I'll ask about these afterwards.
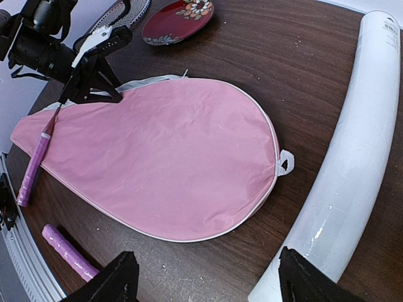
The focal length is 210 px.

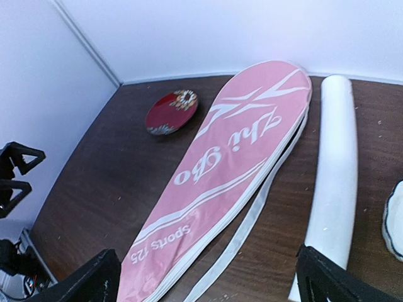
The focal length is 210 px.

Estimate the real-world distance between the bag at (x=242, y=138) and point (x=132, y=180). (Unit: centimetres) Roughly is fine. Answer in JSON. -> {"value_cm": 27}
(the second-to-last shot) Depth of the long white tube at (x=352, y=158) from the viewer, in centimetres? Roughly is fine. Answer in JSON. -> {"value_cm": 16}
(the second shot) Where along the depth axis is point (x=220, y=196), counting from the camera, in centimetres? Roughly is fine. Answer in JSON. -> {"value_cm": 36}
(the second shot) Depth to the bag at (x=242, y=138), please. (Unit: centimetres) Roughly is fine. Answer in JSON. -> {"value_cm": 40}
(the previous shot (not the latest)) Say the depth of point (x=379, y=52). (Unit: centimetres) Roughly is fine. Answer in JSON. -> {"value_cm": 17}
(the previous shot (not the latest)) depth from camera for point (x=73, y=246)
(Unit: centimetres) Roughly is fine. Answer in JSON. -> {"value_cm": 28}
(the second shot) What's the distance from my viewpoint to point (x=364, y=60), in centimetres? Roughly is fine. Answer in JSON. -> {"value_cm": 38}
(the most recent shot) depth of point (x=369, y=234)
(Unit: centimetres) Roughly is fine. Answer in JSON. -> {"value_cm": 24}
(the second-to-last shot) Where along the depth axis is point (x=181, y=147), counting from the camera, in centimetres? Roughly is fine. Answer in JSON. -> {"value_cm": 27}
